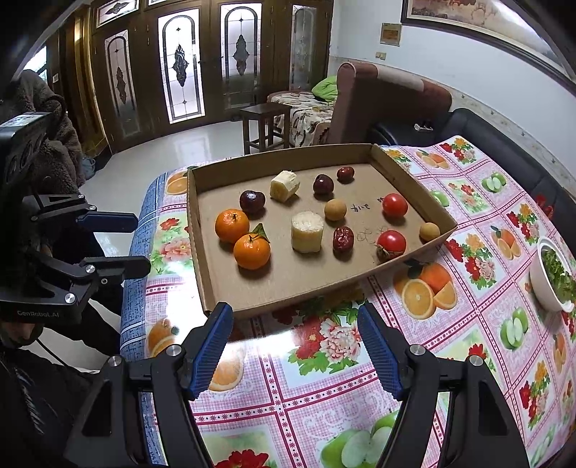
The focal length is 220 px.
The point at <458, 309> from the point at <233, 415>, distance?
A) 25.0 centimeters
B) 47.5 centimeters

A)

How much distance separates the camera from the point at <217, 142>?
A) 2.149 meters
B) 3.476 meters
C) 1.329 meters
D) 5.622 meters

A)

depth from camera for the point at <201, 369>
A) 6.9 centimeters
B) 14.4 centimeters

A)

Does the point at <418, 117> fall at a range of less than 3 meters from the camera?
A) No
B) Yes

B)

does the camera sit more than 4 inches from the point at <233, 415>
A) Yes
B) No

A)

